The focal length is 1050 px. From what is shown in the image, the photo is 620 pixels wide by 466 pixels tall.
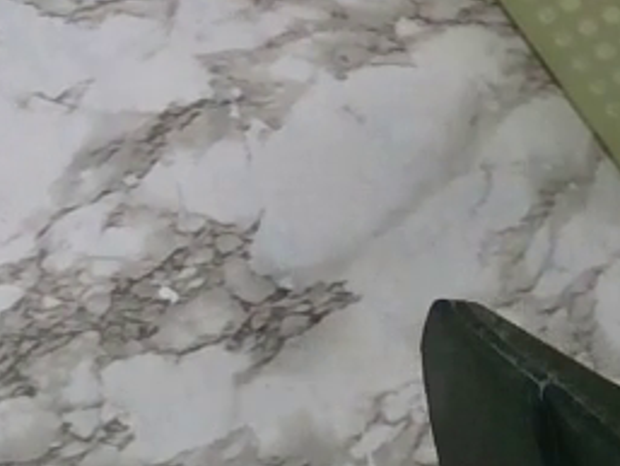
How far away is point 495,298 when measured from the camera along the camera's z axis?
0.51 metres

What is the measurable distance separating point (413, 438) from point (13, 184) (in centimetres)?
20.4

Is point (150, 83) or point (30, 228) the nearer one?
point (30, 228)

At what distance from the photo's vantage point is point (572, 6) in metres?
0.52

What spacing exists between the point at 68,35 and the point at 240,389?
0.517ft

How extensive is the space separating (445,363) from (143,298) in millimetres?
269

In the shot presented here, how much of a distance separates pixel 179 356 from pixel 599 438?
319 mm

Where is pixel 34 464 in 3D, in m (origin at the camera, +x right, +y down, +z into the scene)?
(-0.099, 0.083, 0.367)

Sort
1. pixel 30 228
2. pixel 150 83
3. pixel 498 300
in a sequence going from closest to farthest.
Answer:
pixel 30 228
pixel 150 83
pixel 498 300

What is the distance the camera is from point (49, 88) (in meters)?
0.40

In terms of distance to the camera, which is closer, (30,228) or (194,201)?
(30,228)

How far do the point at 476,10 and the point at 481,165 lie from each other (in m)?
0.08

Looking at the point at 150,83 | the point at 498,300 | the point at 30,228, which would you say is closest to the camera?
the point at 30,228

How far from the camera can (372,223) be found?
0.47 m

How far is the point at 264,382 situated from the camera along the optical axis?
0.43 m

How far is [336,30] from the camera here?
0.49m

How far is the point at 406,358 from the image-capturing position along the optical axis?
469mm

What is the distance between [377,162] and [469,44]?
0.09m

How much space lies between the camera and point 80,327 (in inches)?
15.26

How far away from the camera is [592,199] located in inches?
21.92

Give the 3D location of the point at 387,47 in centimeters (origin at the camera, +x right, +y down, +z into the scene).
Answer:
(3.5, -8.8, 50.2)

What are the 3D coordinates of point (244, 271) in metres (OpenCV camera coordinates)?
(-0.028, 0.016, 0.433)
